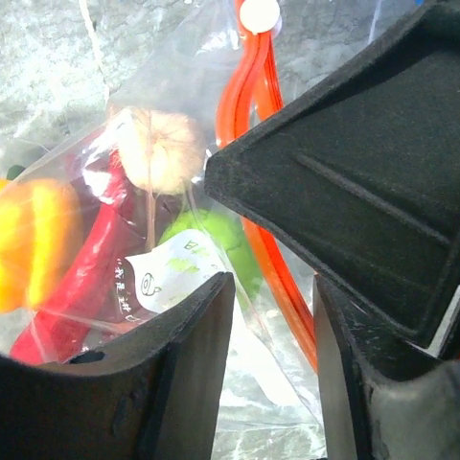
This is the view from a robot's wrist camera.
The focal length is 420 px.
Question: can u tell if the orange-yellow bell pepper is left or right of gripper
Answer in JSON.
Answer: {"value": "left"}

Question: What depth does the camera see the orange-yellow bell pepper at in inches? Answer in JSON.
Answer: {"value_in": 9.0}

